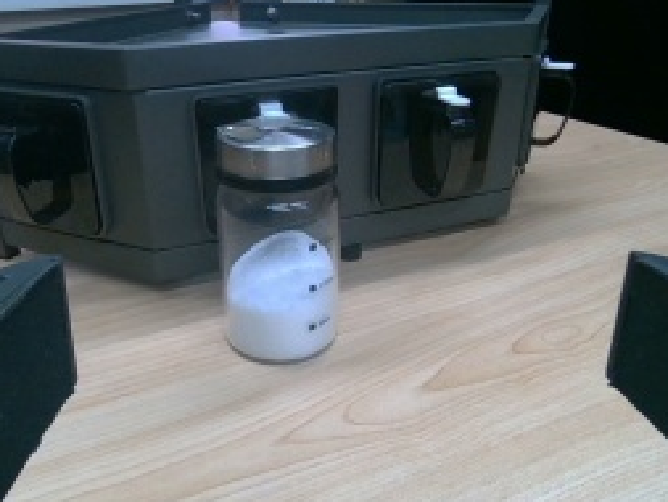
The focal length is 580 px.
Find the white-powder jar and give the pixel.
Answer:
[278,239]

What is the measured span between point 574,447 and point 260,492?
112mm

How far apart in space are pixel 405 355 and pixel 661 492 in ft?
0.334

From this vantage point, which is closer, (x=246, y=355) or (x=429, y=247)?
(x=246, y=355)

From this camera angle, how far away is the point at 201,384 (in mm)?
233

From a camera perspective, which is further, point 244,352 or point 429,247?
point 429,247

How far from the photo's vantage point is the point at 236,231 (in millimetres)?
235

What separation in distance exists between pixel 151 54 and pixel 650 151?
1.524 feet

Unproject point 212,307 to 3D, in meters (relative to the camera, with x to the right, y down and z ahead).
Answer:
(-0.061, 0.028, 0.282)

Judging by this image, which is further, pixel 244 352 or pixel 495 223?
pixel 495 223

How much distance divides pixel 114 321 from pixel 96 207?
6.0 cm

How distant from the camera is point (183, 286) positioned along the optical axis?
300 millimetres

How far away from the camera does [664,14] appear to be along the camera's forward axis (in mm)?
1192

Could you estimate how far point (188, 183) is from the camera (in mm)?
275

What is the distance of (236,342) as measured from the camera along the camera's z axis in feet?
0.820

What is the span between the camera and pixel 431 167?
1.043ft

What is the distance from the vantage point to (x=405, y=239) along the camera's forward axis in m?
0.361

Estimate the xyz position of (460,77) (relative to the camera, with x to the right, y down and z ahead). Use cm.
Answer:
(6.7, -9.3, 31.5)
